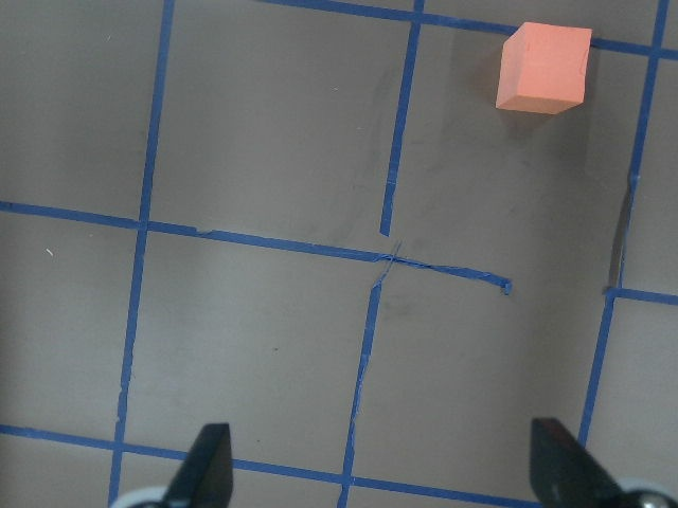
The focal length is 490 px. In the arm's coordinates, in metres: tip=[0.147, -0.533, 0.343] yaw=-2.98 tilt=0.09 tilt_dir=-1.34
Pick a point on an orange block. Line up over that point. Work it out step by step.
Orange block: pixel (545, 57)
Spot straight below the gripper: (358, 306)
Error right in the picture ≈ 0.162 m
Error up in the picture ≈ 0.220 m
Picture right, in the arm's axes = (cos(yaw), sin(yaw)) = (cos(-2.98), sin(-2.98)) = (-0.987, -0.161)
Picture up, in the arm's axes = (-sin(yaw), cos(yaw)) = (0.161, -0.987)
Move = error right · picture right + error up · picture up = 0.162 · (-0.987, -0.161) + 0.220 · (0.161, -0.987) = (-0.124, -0.243) m
New position = tip + move = (0.147, -0.533) + (-0.124, -0.243) = (0.023, -0.776) m
Distance to move = √((-0.124)² + (-0.243)²) = 0.273 m
Lined up to begin with (within 0.02 m)? 0.273 ≥ 0.02, so no
